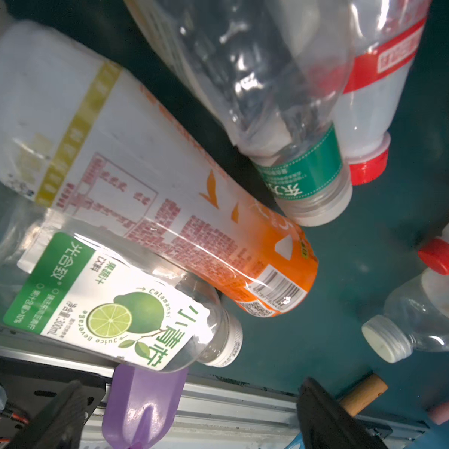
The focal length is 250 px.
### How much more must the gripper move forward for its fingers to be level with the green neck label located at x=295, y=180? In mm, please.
~56 mm

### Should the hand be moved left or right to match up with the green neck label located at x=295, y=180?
right

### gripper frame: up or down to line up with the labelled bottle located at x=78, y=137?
up

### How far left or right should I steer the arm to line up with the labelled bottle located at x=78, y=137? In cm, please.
left 3.3 cm

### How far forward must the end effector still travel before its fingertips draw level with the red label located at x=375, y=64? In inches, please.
~2.2 in

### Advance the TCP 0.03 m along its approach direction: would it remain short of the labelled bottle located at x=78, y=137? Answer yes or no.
no

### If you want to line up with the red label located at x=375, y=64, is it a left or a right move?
right

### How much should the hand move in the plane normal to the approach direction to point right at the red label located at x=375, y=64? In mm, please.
right 75 mm; up 102 mm

